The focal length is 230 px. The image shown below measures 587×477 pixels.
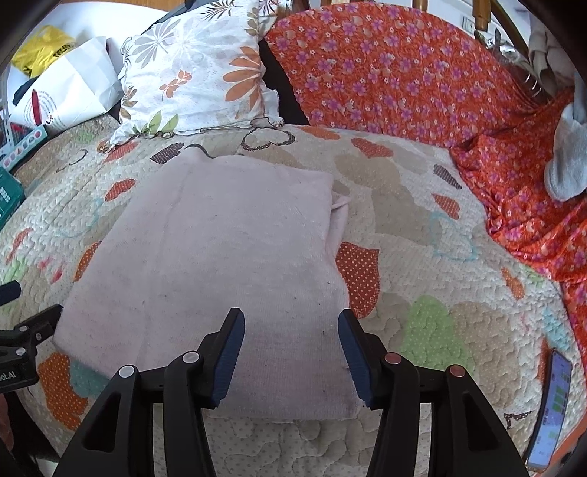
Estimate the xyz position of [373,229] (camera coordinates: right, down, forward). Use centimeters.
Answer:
(9.4, -1.1, 25.8)

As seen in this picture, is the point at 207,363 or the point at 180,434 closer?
the point at 180,434

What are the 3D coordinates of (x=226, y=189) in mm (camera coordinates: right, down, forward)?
(-64, -47, 208)

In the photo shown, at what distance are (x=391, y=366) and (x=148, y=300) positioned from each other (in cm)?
14.7

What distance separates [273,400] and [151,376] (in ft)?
0.206

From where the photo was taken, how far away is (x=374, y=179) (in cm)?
33.3

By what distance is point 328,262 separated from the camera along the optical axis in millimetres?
155

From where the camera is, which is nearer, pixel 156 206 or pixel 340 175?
pixel 156 206

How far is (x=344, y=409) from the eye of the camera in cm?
8.8

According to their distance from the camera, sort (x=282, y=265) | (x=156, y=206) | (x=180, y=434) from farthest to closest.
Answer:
(x=156, y=206) → (x=282, y=265) → (x=180, y=434)

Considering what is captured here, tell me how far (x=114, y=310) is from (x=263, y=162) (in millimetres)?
239

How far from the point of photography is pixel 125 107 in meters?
0.394

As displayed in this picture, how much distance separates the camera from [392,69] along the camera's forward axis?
1.282 ft

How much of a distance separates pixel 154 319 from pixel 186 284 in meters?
0.033

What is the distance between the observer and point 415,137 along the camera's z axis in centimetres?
50.9

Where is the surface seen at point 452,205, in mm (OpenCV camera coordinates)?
(272, -61, 320)

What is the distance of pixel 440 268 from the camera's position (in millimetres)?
224

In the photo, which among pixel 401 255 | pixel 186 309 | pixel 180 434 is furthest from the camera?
pixel 401 255

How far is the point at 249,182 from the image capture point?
0.734 ft

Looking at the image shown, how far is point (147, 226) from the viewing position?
164 millimetres

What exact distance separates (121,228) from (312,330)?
0.585ft

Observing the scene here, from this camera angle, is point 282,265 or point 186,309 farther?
point 282,265

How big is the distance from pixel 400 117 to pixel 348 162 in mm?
286
